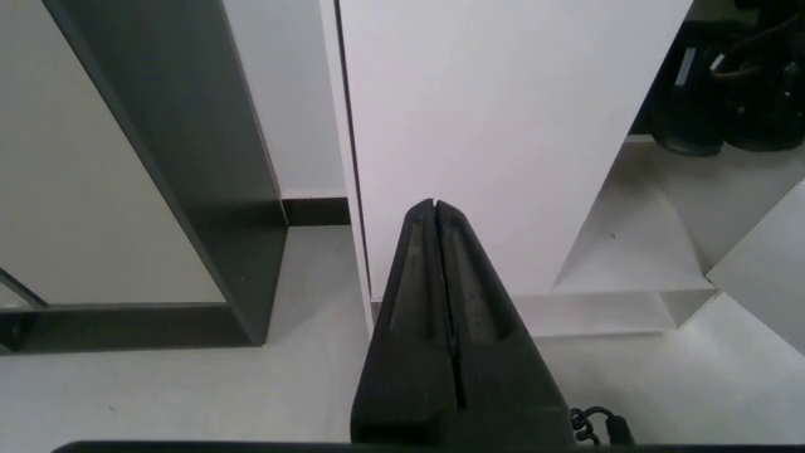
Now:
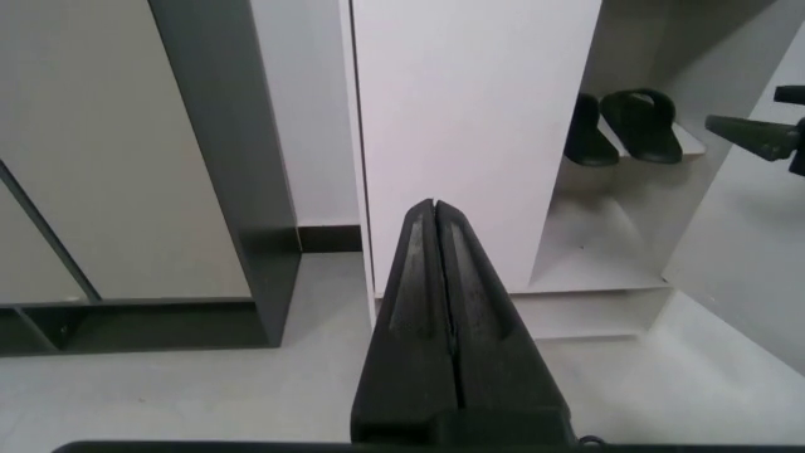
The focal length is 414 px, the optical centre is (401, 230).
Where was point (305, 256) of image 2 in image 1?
[291, 230]
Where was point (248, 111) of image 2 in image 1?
[204, 72]
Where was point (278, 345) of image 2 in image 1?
[262, 342]
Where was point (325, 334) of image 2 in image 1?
[316, 327]
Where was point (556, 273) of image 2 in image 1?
[584, 271]
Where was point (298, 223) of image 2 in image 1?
[282, 195]
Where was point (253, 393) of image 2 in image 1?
[237, 399]
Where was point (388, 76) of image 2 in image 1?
[390, 48]
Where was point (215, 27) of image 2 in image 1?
out of view
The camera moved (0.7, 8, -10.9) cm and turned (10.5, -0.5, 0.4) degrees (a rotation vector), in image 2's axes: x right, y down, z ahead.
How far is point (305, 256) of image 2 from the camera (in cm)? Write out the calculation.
Match in image 1: (291, 230)
Lens distortion: small
With the camera's turn undone = (291, 230) rotated by (-10.5, 0.5, -0.4) degrees = (293, 307)
Shift in y = 307 - 256 = 51 px
Pixels from centre = 307 - 230 = 77 px
Depth = (focal length × move down - pixels from centre × move ahead) / shift = (414 × 8 - 77 × (-10.9)) / 51 = (3312 - (-839.3)) / 51 = 4151.3 / 51 = 81.4 cm
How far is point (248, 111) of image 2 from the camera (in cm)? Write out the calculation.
Match in image 1: (204, 72)
Lens distortion: small
With the camera's turn undone = (204, 72) rotated by (-10.5, 0.5, -0.4) degrees = (217, 156)
Shift in y = 156 - 111 = 45 px
Pixels from centre = 156 - 230 = -74 px
Depth = (focal length × move down - pixels from centre × move ahead) / shift = (414 × 8 - (-74) × (-10.9)) / 45 = (3312 - 806.6) / 45 = 2505.4 / 45 = 55.7 cm
